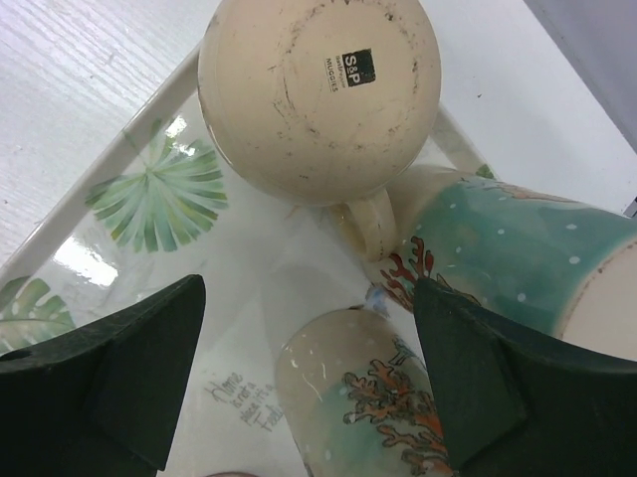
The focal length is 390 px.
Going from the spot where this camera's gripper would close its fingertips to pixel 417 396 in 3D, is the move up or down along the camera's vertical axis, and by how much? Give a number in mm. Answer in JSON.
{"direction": "down", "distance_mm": 54}

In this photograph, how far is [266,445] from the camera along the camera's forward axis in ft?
0.874

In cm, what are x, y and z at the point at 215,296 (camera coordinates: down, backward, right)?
(3.5, -23.0, -5.9)

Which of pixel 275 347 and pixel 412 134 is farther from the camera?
pixel 275 347

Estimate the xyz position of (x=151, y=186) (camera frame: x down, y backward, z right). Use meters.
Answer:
(-0.027, -0.207, -0.087)

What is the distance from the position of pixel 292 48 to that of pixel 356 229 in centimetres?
11.2

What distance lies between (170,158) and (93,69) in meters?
0.054

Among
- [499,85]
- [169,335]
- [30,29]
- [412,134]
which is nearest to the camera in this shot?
[169,335]

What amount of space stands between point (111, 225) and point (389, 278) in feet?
0.496

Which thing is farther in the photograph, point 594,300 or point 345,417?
point 345,417

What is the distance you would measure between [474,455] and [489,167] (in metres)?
0.189

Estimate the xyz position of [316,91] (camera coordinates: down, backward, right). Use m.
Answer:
(-0.048, -0.129, 0.000)

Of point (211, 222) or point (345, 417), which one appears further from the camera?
point (211, 222)

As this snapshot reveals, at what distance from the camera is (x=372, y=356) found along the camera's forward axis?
8.12 inches

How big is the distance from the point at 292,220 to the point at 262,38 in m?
0.120

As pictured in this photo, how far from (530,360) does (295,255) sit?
17.4 centimetres

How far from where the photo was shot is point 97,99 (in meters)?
0.192

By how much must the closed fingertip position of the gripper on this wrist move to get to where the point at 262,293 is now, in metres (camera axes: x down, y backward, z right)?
(0.016, -0.088, -0.030)

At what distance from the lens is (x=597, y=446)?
5.8 cm

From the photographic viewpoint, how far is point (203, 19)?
0.639ft

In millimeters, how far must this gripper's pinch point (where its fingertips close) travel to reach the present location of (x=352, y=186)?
42

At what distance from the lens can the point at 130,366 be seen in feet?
0.294

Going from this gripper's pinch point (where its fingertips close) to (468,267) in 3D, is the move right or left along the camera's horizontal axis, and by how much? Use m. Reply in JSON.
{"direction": "right", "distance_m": 0.064}

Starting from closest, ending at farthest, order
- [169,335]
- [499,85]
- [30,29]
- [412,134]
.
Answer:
1. [169,335]
2. [412,134]
3. [30,29]
4. [499,85]

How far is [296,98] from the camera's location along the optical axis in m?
0.129

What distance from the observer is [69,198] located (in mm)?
200

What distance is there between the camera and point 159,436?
0.107 m
